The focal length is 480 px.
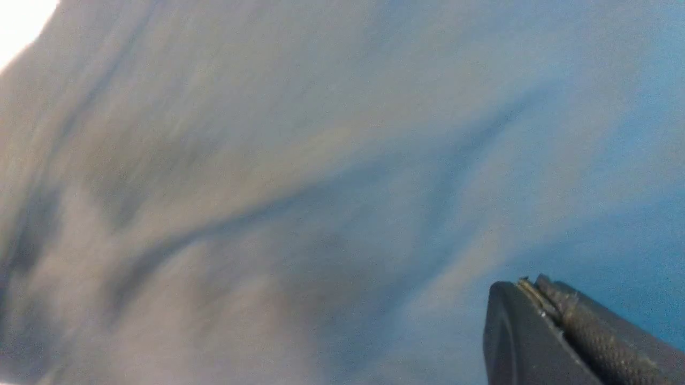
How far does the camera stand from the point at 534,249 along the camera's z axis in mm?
201

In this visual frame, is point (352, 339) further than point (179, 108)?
Yes

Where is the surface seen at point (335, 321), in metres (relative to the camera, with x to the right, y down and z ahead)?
(-0.004, 0.048, 0.189)

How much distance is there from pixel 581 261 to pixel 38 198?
20.8cm

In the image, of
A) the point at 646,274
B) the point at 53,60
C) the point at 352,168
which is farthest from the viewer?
the point at 646,274

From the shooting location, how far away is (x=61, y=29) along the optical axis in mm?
144

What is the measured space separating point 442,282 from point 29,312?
0.147 metres

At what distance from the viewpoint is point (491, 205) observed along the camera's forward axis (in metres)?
0.192

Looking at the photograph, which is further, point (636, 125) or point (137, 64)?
point (636, 125)

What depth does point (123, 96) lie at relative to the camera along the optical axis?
15.3 cm

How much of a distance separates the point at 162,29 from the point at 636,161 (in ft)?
0.622

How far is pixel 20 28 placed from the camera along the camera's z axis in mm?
141

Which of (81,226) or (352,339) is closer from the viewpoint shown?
(81,226)

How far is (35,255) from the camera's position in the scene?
6.16 inches

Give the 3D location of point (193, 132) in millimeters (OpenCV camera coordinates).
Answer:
(-50, -22, 161)

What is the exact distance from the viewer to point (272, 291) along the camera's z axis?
18.0 cm

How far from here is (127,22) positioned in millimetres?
148

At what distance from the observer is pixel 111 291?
0.541 ft

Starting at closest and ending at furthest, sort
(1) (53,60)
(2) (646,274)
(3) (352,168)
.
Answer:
(1) (53,60), (3) (352,168), (2) (646,274)

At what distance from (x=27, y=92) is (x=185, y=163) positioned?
0.050 meters

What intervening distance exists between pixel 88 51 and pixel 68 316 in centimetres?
8.7

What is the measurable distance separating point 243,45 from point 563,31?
118mm

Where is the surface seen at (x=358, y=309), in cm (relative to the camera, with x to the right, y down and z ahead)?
(0.5, 4.4, 19.0)
